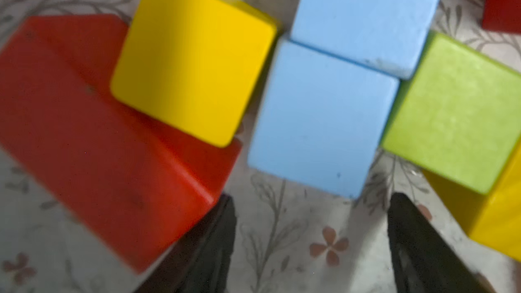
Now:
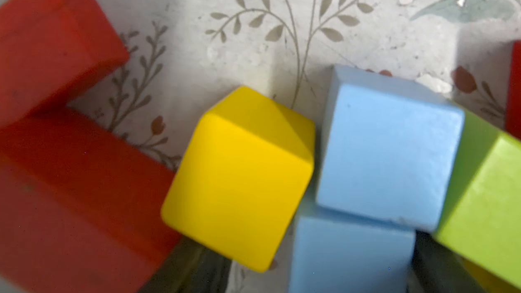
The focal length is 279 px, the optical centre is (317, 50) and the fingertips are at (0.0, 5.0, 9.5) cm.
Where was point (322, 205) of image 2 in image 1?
[296, 40]
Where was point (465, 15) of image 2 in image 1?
out of view
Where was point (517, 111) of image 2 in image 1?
out of view
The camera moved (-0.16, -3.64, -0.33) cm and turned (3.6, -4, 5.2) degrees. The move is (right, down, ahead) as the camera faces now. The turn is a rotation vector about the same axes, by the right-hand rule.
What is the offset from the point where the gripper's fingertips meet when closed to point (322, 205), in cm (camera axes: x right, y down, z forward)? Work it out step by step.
Match in image 1: (296, 40)
Lens distortion: small
Without the rotation = (296, 40) rotated by (-3.6, 4, -5.2) degrees = (315, 59)
Shift in y = 59 - 205 = -146 px
Pixels from centre = 59 - 50 = 9 px
Depth = (focal length × move down - pixels from centre × move ahead) / shift = (279 × (-3.64) - 9 × (-0.33)) / (-146) = (-1015.56 - (-2.97)) / (-146) = -1012.59 / (-146) = 6.9 cm
Right of the camera ≈ 0.1 cm
Down from the camera ≈ 3.7 cm
Offset = (right, down, depth) - fingertips = (0.1, 3.7, 6.9) - (0.0, 5.0, 9.5) = (0.1, -1.3, -2.6) cm
Between the fingers? no
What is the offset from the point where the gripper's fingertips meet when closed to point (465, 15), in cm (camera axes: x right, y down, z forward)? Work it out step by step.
Match in image 1: out of view, so can't triangulate
Estimated depth ≈ 9.6 cm
Right of the camera = (x - centre x) × depth / focal length = (465 - 317) × 9.6 / 279 = 5.1 cm
Down from the camera = (y - centre y) × depth / focal length = (15 - 50) × 9.6 / 279 = -1.2 cm
Offset = (right, down, depth) - fingertips = (5.1, -1.2, 9.6) - (0.0, 5.0, 9.5) = (5.1, -6.2, 0.1) cm
Between the fingers? no
